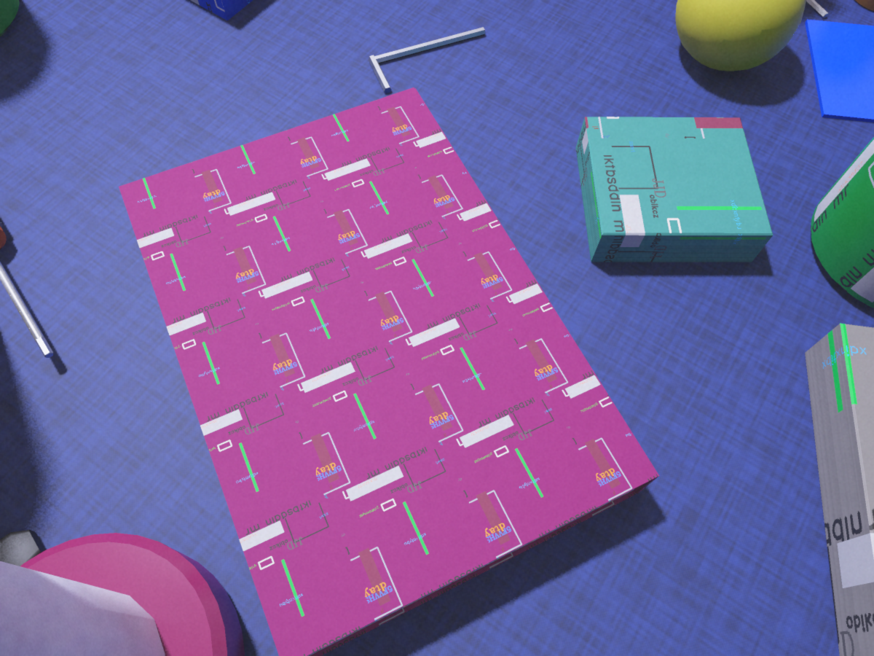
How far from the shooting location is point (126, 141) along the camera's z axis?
38.8 centimetres

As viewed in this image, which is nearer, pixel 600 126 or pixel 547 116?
pixel 600 126

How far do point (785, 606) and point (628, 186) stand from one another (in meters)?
0.203

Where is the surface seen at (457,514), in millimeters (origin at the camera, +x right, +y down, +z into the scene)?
(8, 73, 268)

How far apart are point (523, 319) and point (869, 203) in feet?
0.551

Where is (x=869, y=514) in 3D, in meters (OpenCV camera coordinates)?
(0.169, 0.073, 0.268)

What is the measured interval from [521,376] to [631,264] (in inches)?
4.12

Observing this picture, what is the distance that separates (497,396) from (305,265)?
0.354 feet

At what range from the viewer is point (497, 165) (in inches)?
15.16

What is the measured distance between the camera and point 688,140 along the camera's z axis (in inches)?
14.25

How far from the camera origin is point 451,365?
0.297 metres

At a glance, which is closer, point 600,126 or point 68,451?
point 68,451

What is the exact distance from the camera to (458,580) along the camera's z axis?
0.933ft

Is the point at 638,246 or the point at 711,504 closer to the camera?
the point at 711,504

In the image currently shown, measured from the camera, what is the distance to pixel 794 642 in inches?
10.91

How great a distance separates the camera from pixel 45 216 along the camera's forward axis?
14.30 inches

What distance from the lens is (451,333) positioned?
0.304 m
